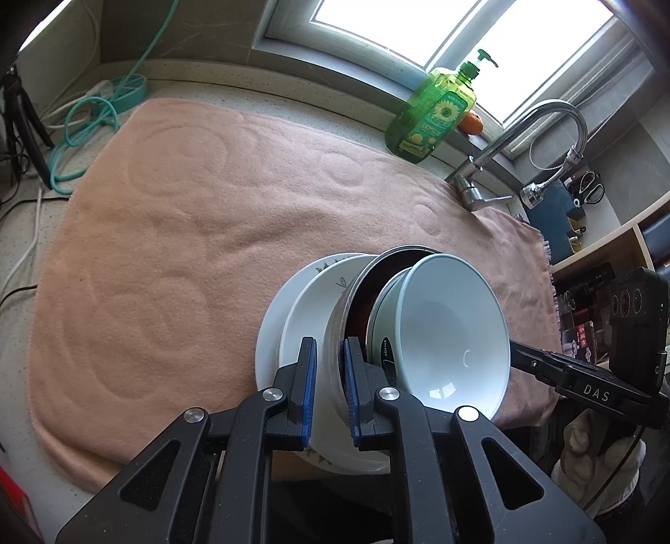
**Any idea how far the spot at (355, 77) is from the white bowl at pixel (447, 322)? (in centimeters) Number only.**
47.1

**Any idea how far the spot at (439, 313) is from the leaf-patterned dish at pixel (309, 301)? (in centimeters) Number only.**
8.9

**Any idea how far the white plate at pixel (268, 326) is from the spot at (528, 151)? (in centimeters) Number only.**
86.3

**Any idea how far the pink towel at pixel (188, 217) is from the steel faucet at pixel (500, 142)? (in centimeters) Number only.**
47.4

**Any idea how far the green dish soap bottle at pixel (431, 113) is from the spot at (255, 293)? (in centimeters) Number only.**
40.6

